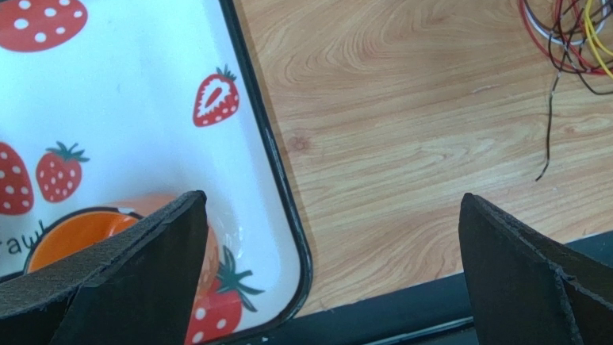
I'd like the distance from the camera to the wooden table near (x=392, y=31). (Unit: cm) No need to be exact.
34 cm from the camera.

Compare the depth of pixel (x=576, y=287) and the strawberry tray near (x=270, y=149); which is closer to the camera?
That would be pixel (x=576, y=287).

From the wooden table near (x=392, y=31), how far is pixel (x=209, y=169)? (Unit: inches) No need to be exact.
Around 6 in.

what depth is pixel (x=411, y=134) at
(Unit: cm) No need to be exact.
About 35 cm from the camera.

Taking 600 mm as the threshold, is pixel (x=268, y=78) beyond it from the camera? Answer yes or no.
no

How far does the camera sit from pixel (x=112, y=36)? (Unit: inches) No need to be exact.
Close to 14 in.

